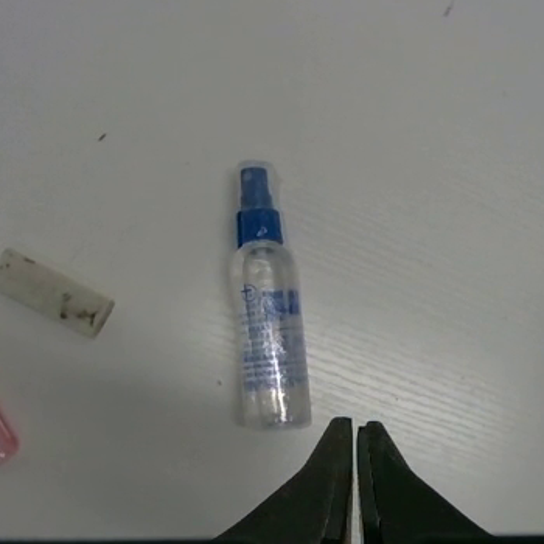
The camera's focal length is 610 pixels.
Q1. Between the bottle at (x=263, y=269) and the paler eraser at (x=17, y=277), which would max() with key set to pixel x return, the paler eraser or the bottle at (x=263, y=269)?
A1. The bottle.

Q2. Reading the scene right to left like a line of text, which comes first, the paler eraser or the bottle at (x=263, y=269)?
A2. The bottle.

